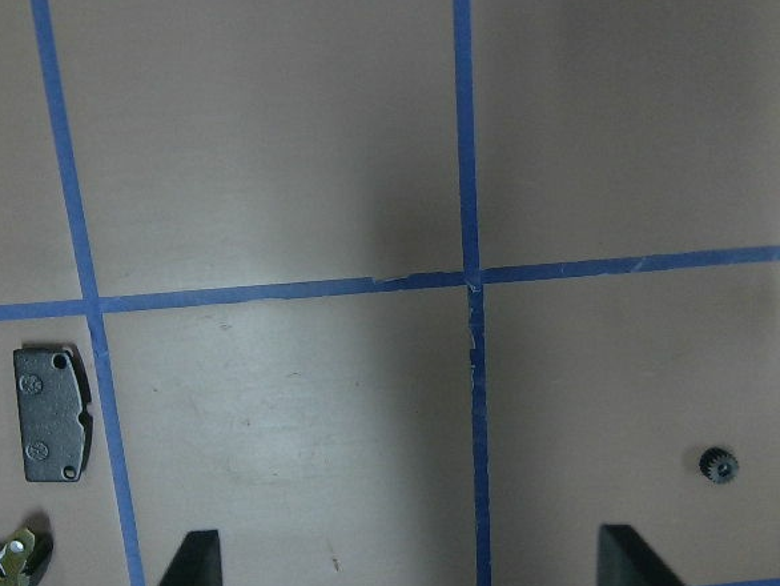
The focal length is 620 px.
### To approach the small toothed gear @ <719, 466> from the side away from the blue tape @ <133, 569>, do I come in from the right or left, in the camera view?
Right

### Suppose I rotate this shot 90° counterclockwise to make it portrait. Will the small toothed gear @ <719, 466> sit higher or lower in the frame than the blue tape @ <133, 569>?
Higher

